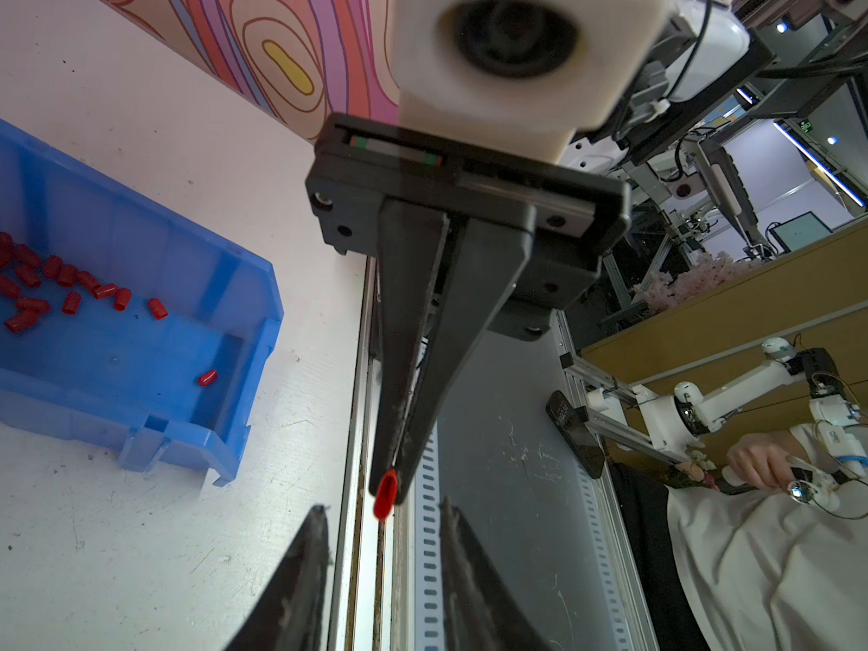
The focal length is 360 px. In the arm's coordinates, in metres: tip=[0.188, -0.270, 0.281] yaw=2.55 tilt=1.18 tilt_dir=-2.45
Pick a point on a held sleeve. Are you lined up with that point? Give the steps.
Held sleeve: pixel (385, 498)
Spot straight below the gripper: (176, 573)
Error right in the image ≈ 0.004 m
Error up in the image ≈ 0.007 m
Image right, in the arm's axes = (cos(yaw), sin(yaw)) = (cos(2.55), sin(2.55)) = (-0.830, 0.558)
Image up, in the arm's axes = (-sin(yaw), cos(yaw)) = (-0.558, -0.830)
Move = error right · image right + error up · image up = 0.004 · (-0.830, 0.558) + 0.007 · (-0.558, -0.830) = (-0.007, -0.004) m
Goal = tip + move = (0.188, -0.270) + (-0.007, -0.004) = (0.181, -0.274) m
Distance to move = √((-0.007)² + (-0.004)²) = 0.008 m
Lined up (within 0.02 m)? 0.008 < 0.02, so yes
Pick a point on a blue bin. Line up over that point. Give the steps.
Blue bin: pixel (86, 360)
Spot straight below the gripper: (176, 573)
Error right in the image ≈ -0.111 m
Error up in the image ≈ 0.134 m
Image right, in the arm's axes = (cos(yaw), sin(yaw)) = (cos(2.55), sin(2.55)) = (-0.830, 0.558)
Image up, in the arm's axes = (-sin(yaw), cos(yaw)) = (-0.558, -0.830)
Move = error right · image right + error up · image up = -0.111 · (-0.830, 0.558) + 0.134 · (-0.558, -0.830) = (0.017, -0.173) m
Goal = tip + move = (0.188, -0.270) + (0.017, -0.173) = (0.205, -0.443) m
Distance to move = √(0.017² + (-0.173)²) = 0.174 m
Lined up already (within 0.02 m)? 0.174 ≥ 0.02, so no
